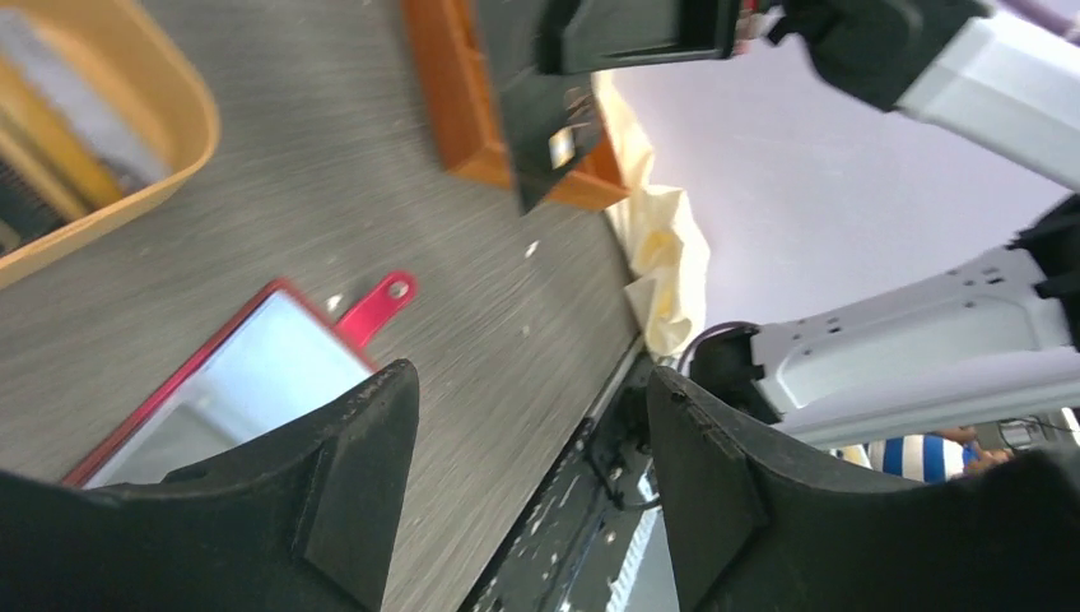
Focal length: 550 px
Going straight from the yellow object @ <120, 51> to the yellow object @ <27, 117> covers 5.1 centimeters.
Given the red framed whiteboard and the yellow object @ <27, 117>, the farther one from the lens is the red framed whiteboard.
